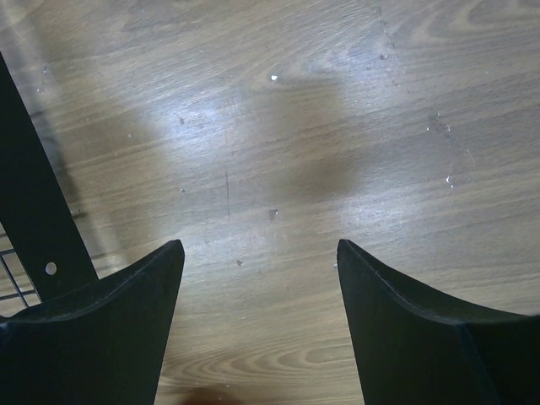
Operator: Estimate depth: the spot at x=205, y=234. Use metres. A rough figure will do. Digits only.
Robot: 0.25
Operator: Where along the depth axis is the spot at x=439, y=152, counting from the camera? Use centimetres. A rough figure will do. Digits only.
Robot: 21
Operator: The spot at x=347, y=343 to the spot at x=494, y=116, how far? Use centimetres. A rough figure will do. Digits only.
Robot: 19
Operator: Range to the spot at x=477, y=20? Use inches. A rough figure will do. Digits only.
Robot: 7
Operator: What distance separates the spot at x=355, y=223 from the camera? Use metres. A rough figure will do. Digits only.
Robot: 0.23
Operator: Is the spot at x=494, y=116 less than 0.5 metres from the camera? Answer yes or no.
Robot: yes
